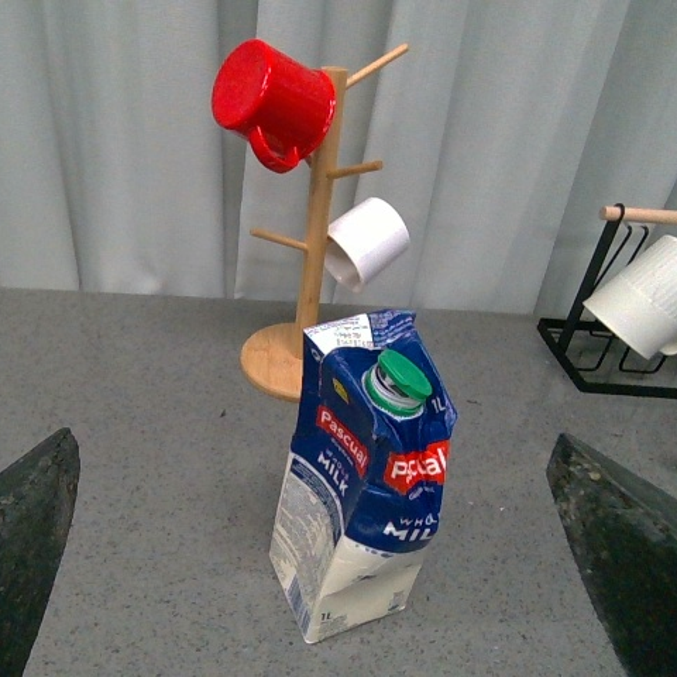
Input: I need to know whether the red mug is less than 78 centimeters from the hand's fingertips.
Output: Yes
